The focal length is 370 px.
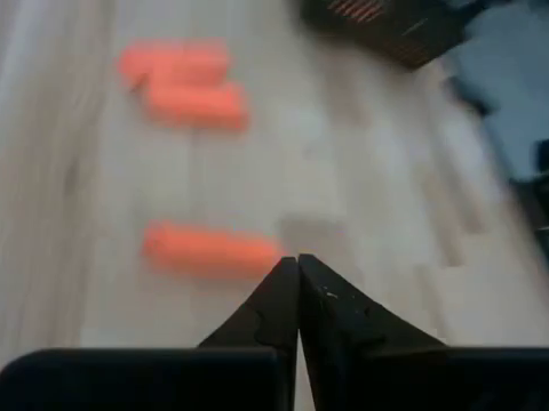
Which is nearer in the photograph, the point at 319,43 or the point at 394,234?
the point at 394,234

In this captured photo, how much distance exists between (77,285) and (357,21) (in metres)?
0.270

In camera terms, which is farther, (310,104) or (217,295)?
(310,104)

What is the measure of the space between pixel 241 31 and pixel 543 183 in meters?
0.259

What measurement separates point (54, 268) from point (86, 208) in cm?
2.7

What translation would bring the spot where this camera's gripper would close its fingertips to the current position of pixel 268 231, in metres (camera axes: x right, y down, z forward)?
(-0.011, -0.008, 0.074)

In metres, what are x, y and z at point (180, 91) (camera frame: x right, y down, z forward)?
(-0.048, -0.058, 0.187)

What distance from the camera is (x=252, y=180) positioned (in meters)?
0.194

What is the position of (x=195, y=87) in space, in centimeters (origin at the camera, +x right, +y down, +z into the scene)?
(-4.2, -6.2, 19.3)

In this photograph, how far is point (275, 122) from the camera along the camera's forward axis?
223 millimetres

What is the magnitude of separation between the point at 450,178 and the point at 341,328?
25.1 centimetres

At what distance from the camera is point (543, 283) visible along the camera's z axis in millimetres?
272

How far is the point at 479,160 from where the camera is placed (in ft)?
1.038

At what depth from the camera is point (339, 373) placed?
0.067m

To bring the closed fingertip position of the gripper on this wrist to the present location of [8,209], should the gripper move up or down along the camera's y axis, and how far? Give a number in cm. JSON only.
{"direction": "up", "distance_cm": 1.9}

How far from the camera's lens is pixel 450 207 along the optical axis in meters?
0.264

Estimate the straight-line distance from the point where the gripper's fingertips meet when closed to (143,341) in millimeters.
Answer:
68

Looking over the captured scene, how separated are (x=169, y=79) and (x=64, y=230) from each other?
92 mm

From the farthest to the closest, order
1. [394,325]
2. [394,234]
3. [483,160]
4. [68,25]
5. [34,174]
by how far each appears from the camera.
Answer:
[483,160] → [394,234] → [68,25] → [34,174] → [394,325]

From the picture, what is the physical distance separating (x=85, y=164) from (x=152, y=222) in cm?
3.8

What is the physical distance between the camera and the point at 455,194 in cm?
27.5

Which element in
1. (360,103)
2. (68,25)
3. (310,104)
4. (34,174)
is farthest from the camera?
(360,103)

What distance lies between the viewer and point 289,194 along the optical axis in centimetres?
20.2

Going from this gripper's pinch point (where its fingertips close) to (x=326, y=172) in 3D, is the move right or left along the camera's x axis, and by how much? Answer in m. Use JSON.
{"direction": "right", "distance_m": 0.023}

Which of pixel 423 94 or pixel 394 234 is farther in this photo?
pixel 423 94

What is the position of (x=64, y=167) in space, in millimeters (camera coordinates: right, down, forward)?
(-88, -16, 153)

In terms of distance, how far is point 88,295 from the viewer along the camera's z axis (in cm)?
13.4
